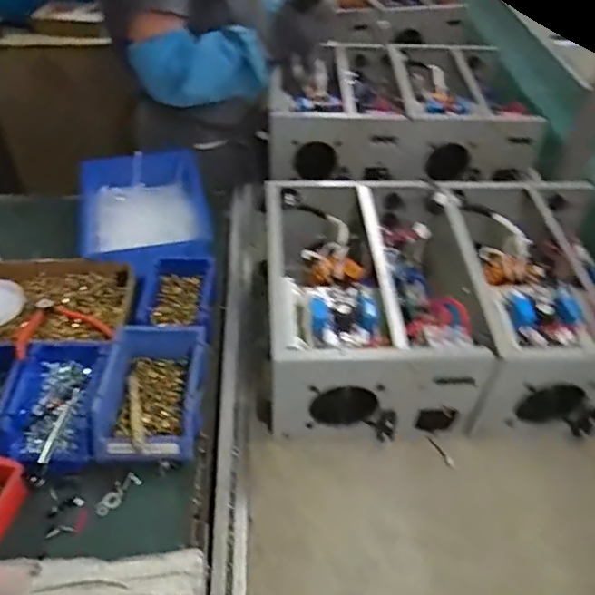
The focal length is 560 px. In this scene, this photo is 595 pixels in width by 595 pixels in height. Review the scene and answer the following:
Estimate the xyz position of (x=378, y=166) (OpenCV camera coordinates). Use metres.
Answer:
(0.164, -0.265, 1.129)

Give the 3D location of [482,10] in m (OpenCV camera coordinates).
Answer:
(0.671, -1.043, 2.026)

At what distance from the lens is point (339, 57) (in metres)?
1.28

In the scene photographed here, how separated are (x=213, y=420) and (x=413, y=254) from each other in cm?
46.4

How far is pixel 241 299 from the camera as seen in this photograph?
949mm

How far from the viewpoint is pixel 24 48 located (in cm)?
164.0

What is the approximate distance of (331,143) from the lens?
1.07 m

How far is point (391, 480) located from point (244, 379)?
10.62 inches

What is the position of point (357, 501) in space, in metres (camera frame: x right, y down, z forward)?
(0.075, 0.254, 0.695)

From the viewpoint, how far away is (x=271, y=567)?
0.65 meters

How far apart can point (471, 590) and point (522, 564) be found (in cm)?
8.3

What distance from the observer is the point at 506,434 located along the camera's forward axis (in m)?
0.78

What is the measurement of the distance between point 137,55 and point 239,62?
0.17 meters

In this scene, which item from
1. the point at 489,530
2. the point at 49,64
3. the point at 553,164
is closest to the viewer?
the point at 489,530

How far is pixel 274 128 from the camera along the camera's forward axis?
1068 millimetres

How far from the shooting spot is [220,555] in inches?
26.10

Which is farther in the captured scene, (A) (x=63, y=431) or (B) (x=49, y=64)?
(B) (x=49, y=64)

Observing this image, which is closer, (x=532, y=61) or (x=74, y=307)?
(x=74, y=307)

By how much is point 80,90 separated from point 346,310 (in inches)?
53.87

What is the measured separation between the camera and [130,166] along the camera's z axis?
1.07 metres

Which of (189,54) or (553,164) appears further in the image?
(553,164)

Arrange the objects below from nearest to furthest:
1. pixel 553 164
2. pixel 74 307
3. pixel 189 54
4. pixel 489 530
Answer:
pixel 489 530, pixel 74 307, pixel 189 54, pixel 553 164

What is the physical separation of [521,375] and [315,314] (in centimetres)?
26.6
